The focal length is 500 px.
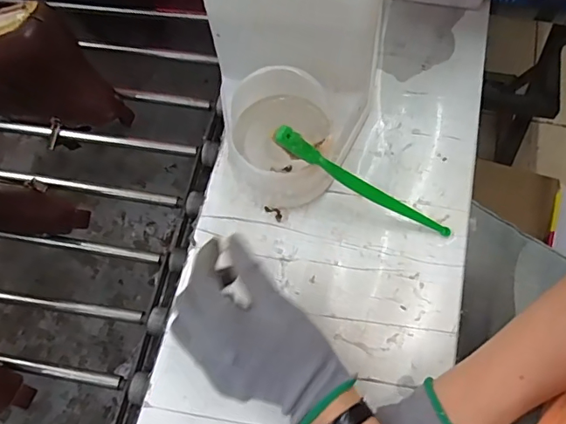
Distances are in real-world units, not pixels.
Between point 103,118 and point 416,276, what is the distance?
1.166ft

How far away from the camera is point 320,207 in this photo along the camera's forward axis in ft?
1.477

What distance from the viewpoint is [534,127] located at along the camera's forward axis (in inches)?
52.03

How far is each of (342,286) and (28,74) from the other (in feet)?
1.182

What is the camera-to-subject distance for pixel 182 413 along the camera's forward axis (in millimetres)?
391

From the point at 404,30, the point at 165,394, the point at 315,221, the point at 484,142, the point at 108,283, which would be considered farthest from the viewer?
the point at 484,142

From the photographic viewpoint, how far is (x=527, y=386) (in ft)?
1.061

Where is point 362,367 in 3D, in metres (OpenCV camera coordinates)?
(0.062, 0.123, 0.395)

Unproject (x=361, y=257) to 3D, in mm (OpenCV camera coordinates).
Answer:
(67, 39, 428)

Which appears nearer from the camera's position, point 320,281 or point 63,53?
point 320,281

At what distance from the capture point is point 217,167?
18.42 inches

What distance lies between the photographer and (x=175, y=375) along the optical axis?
40.0cm

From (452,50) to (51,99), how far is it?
1.344 ft

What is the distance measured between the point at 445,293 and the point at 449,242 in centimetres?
4.4

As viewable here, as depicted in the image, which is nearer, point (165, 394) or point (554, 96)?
point (165, 394)

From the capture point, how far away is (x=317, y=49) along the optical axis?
1.281 feet

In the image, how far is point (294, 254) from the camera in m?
0.433

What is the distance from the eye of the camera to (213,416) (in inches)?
15.26

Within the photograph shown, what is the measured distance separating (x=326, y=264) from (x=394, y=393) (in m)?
0.115

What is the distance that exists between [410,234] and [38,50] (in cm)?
37.8

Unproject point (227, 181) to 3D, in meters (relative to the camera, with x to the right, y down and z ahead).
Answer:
(-0.051, -0.028, 0.460)

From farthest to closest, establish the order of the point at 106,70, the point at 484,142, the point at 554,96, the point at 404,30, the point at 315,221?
the point at 484,142 > the point at 554,96 > the point at 106,70 > the point at 404,30 > the point at 315,221

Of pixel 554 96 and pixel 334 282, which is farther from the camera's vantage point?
pixel 554 96
